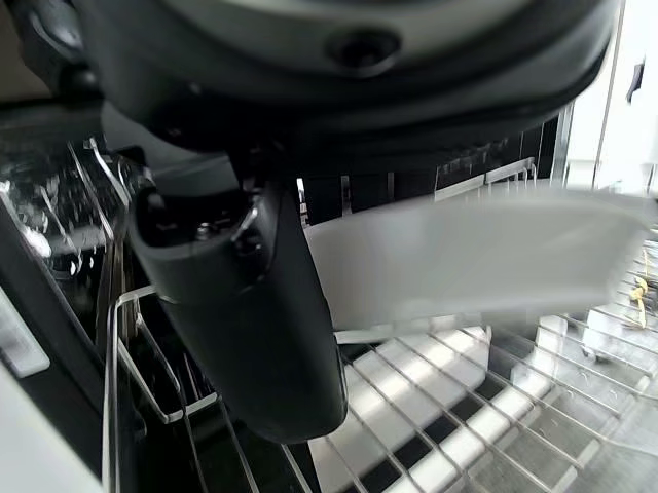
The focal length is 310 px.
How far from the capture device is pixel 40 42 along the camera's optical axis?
130 millimetres

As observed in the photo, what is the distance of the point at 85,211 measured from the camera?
0.159 meters

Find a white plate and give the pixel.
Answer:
(474,257)

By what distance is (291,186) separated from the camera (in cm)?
6.6

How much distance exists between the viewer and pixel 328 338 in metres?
0.079

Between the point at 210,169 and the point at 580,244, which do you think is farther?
the point at 580,244

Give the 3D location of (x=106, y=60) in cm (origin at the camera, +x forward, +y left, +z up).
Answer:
(4.8, 3.4, 3.0)

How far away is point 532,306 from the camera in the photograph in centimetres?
11.4

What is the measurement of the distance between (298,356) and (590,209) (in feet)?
0.353

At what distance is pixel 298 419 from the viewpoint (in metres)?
0.080

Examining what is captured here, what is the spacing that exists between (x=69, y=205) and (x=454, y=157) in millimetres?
179

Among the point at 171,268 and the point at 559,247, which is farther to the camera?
the point at 559,247

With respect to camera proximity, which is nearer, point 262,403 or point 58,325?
point 262,403

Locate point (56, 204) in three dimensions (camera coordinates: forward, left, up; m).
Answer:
(0.152, 0.132, 0.025)

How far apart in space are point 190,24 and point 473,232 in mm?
92

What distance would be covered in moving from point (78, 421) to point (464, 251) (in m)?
0.215

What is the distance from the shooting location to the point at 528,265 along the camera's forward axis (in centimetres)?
10.7

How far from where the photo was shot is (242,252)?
56 millimetres
